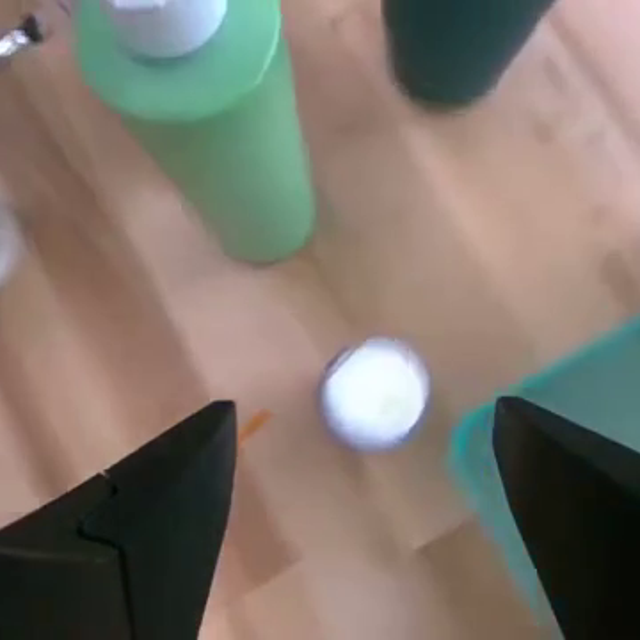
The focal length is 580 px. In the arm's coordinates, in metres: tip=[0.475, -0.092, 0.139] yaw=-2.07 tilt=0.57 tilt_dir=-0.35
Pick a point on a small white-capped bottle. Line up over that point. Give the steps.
Small white-capped bottle: pixel (374, 392)
Where the gripper would land: (375, 422)
Offset right in the image ~ 0.000 m
Offset up in the image ~ 0.008 m
Image right, in the arm's axes = (cos(yaw), sin(yaw)) = (cos(-2.07), sin(-2.07)) = (-0.479, -0.878)
Image up, in the arm's axes = (-sin(yaw), cos(yaw)) = (0.878, -0.479)
Move = offset right * image right + offset up * image up = 0.000 * (-0.479, -0.878) + 0.008 * (0.878, -0.479) = (0.007, -0.004) m
Goal = tip + move = (0.475, -0.092) + (0.007, -0.004) = (0.482, -0.096) m
Distance to move = sqrt(0.007**2 + (-0.004)**2) = 0.008 m
Lined up before moving (within 0.02 m)? 0.008 < 0.02, so yes
